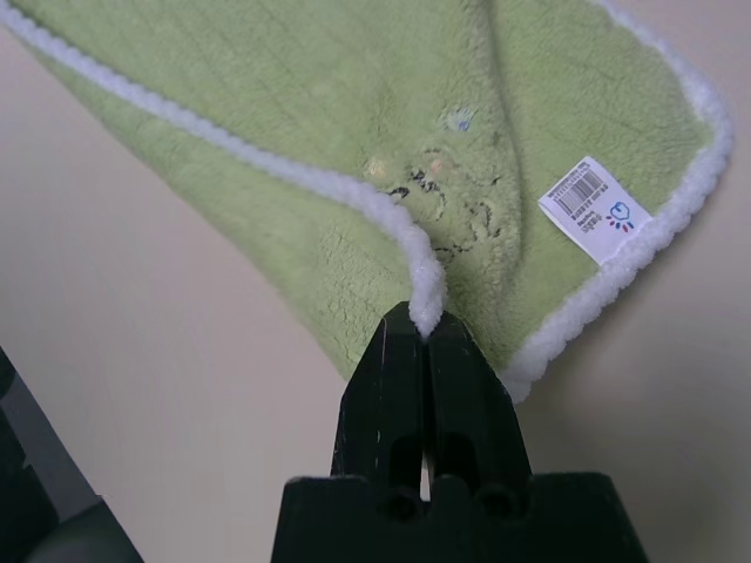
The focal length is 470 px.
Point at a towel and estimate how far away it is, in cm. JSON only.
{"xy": [309, 122], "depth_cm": 18.6}
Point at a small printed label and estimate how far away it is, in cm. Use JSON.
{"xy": [588, 204], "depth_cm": 16.9}
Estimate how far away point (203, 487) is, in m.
0.185
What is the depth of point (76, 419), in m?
0.201
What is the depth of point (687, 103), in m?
0.181
